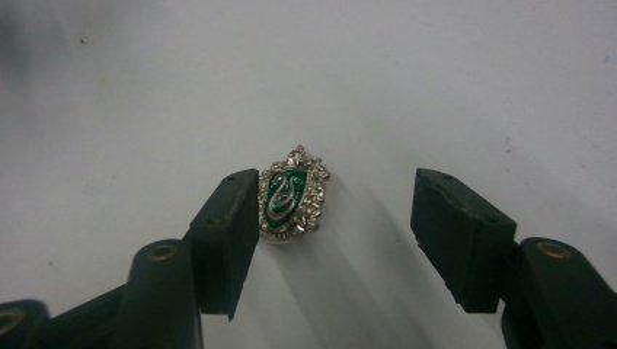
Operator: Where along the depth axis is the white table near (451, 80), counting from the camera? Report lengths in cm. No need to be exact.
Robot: 14
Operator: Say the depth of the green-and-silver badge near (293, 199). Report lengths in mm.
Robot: 116
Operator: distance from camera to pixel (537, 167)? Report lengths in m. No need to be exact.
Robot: 0.12
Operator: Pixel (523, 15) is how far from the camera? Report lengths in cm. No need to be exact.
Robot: 15
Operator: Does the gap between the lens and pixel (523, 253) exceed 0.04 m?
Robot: Yes.
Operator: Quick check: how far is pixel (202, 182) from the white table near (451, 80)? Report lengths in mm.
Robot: 119
